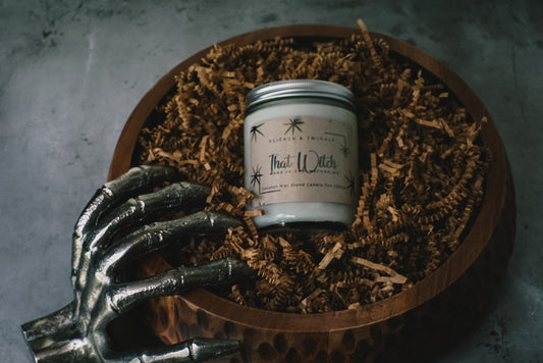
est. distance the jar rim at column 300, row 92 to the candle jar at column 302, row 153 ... 4.3cm
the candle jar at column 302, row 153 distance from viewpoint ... 51.9cm
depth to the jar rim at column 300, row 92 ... 52.8cm
